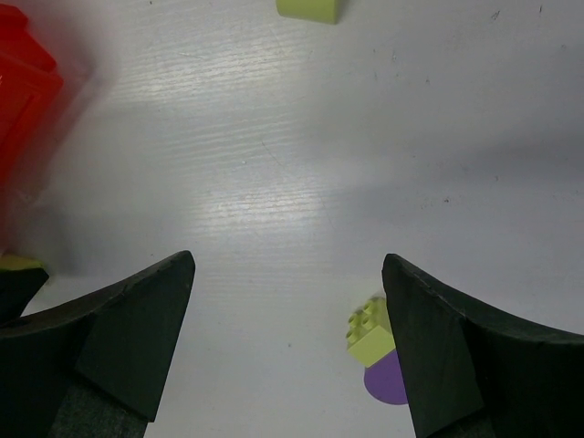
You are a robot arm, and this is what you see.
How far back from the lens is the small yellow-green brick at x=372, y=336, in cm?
Roughly 22.9 cm from the viewpoint.
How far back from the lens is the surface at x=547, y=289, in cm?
Roughly 22.2 cm from the viewpoint.
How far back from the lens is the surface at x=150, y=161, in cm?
Roughly 25.1 cm from the viewpoint.
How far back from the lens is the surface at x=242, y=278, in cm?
Roughly 27.0 cm from the viewpoint.
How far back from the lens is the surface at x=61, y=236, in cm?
Roughly 29.5 cm from the viewpoint.
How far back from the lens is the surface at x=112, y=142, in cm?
Roughly 25.2 cm from the viewpoint.
